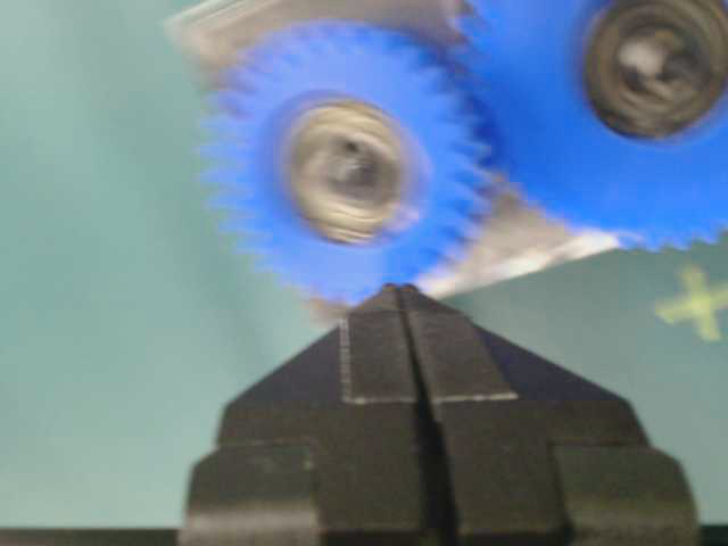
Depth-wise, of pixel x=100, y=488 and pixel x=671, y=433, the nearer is pixel x=671, y=433.
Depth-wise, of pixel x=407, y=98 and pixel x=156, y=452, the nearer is pixel x=407, y=98.
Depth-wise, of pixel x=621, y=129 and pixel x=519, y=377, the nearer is pixel x=519, y=377.
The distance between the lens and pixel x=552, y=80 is 17.2 cm.
